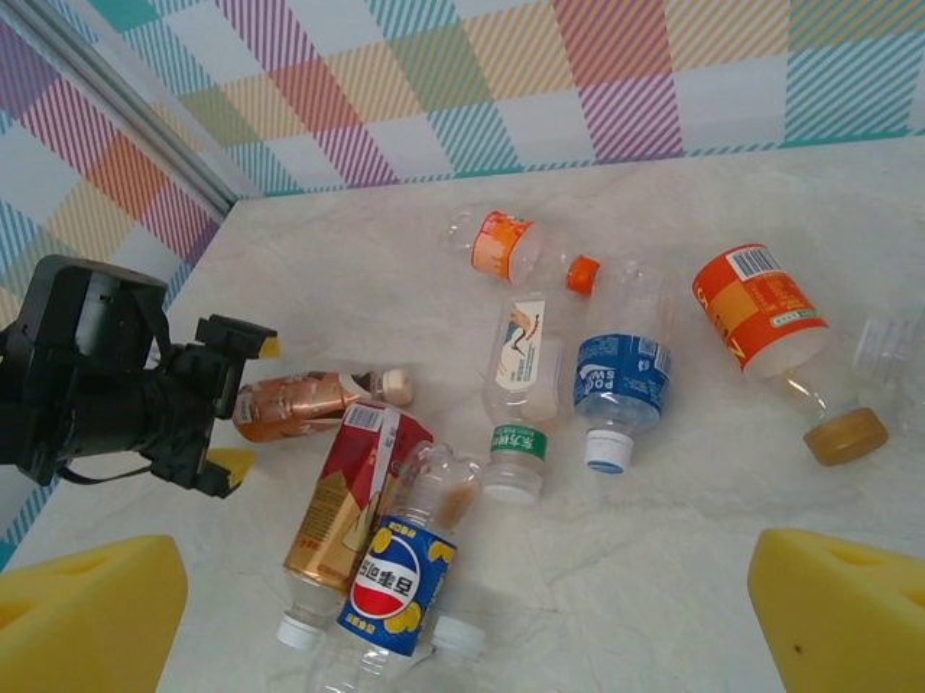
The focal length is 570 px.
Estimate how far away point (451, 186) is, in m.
0.665
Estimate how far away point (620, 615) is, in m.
0.358
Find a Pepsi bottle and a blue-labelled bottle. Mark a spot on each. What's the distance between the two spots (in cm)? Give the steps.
Pepsi bottle: at (373, 638), depth ≈ 35.8 cm
Blue-labelled bottle: at (625, 357), depth ≈ 38.5 cm
Difference across the image ≈ 24.4 cm
Depth difference = 38.5 − 35.8 = 2.7 cm
Total distance = √(difference across the image² + depth difference²) = √(24.4² + 2.7²) = 24.5 cm
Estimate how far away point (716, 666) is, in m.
0.324
